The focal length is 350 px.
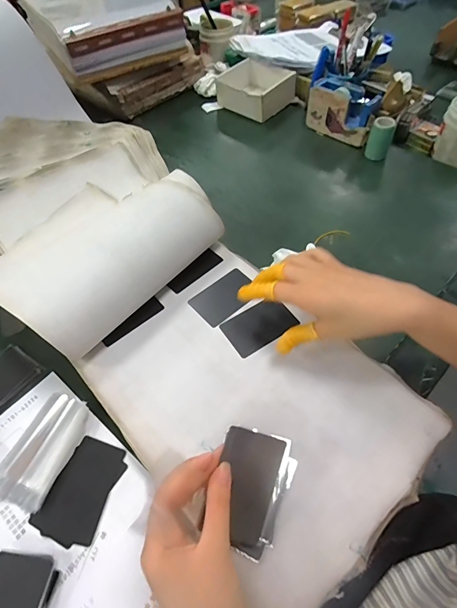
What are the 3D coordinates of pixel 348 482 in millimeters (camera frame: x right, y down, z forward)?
(111, 166, 328)

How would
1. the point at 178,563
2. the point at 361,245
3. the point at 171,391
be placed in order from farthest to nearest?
the point at 361,245 → the point at 171,391 → the point at 178,563

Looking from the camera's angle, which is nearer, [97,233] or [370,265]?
[97,233]

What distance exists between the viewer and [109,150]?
61.7 centimetres

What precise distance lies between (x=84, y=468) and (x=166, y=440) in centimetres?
10.2

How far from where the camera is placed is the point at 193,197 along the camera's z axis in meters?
0.44

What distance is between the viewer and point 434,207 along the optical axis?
1.886 feet

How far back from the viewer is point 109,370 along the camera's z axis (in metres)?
0.40

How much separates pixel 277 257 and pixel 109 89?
1.809 feet

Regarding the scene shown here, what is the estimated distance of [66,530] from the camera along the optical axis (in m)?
0.35

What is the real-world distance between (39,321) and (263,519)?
11.20 inches

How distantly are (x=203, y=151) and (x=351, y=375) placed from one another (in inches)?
20.91

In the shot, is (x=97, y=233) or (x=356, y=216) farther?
(x=356, y=216)

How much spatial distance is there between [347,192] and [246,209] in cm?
17.2

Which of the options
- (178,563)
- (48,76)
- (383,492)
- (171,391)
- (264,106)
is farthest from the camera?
(264,106)

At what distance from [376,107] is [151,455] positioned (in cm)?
66.9

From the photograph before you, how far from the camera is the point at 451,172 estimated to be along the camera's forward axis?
0.63m

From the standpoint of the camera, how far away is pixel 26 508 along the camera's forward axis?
35.8cm

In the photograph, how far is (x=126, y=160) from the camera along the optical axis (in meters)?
0.62

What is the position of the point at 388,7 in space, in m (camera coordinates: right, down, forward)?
(0.497, -0.924, 1.101)

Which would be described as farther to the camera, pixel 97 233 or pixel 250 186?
pixel 250 186

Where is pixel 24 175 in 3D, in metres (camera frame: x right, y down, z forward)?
(-0.328, -0.208, 0.570)

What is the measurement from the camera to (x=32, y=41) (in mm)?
567
